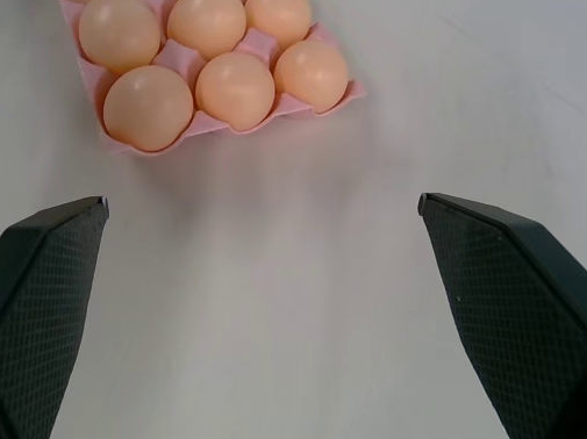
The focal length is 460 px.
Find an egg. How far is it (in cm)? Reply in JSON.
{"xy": [148, 109], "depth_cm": 19.4}
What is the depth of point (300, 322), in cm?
18.1
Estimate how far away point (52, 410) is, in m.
0.073
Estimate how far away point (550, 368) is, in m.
0.061
